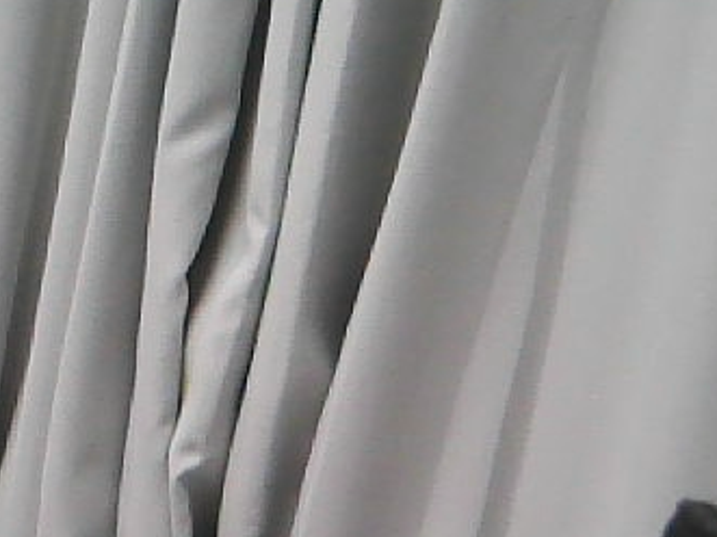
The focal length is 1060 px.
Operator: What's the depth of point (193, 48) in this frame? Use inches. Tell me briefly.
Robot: Depth: 26.5 in.
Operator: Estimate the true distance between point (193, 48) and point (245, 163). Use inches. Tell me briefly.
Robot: Around 3.1 in.
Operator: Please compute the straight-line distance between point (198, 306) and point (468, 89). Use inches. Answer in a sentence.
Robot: I'd say 8.5 in.
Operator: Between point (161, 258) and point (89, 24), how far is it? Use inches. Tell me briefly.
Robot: Just about 6.5 in.
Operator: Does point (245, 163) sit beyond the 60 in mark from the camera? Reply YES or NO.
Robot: NO.
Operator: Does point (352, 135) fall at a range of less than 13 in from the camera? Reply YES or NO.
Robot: NO.
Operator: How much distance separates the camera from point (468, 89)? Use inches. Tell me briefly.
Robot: Maybe 24.9 in.
